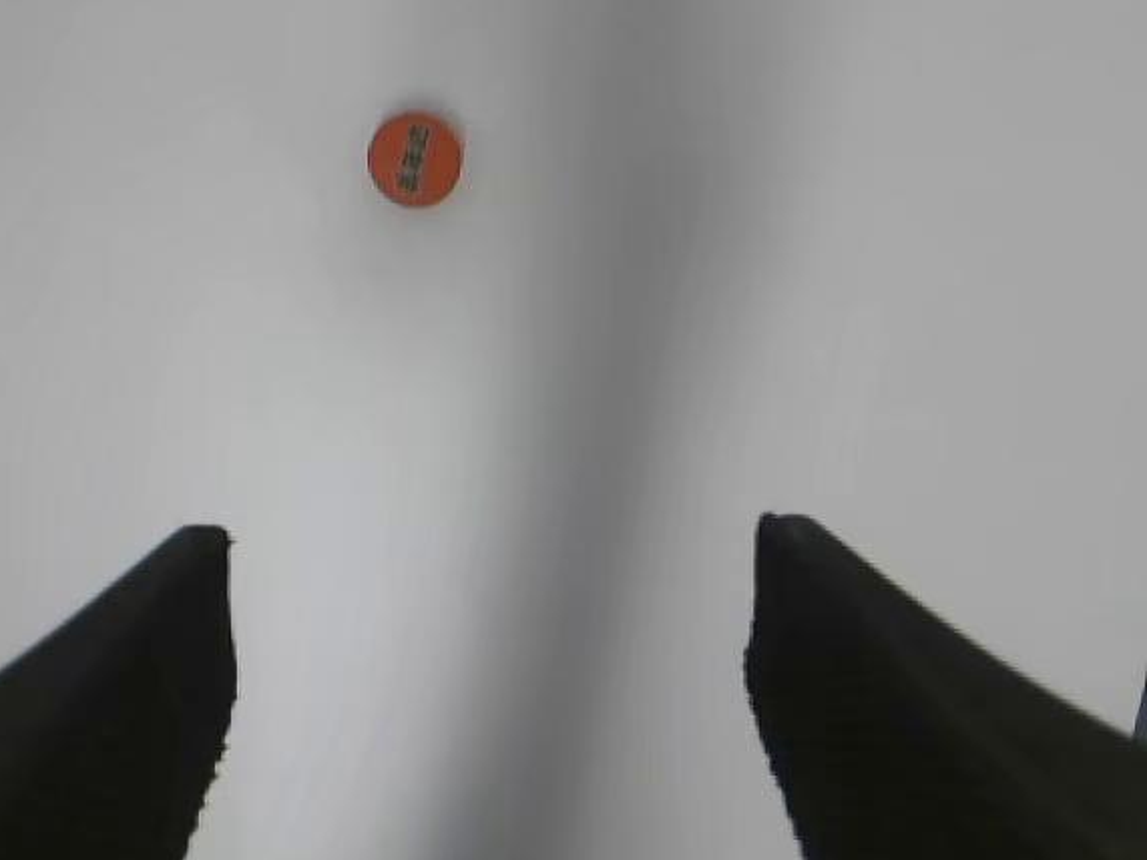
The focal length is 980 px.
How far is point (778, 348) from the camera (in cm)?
33.0
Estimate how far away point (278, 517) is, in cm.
33.1
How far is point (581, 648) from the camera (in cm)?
34.5
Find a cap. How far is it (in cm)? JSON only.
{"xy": [414, 159], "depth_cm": 30.1}
